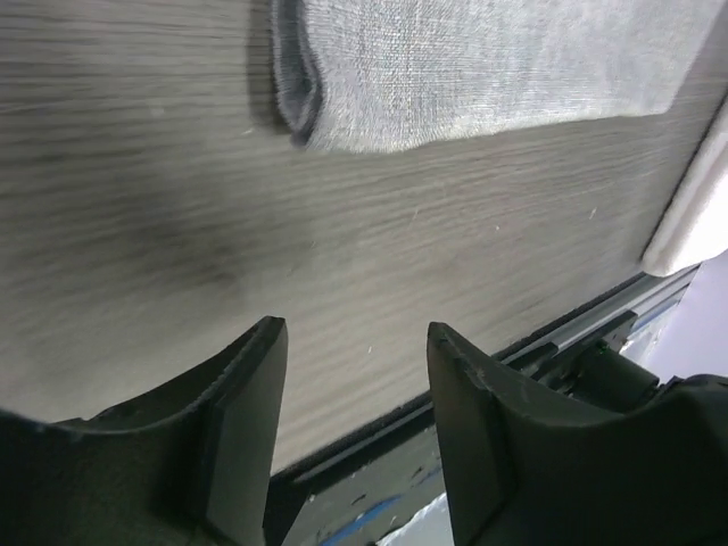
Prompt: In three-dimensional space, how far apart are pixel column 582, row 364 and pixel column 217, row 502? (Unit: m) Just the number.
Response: 0.424

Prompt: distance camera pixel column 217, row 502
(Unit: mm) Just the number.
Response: 80

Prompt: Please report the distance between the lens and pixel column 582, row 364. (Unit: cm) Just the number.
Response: 42.9

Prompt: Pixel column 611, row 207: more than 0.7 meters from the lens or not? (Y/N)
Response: N

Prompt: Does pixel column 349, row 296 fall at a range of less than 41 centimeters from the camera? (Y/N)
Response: Y

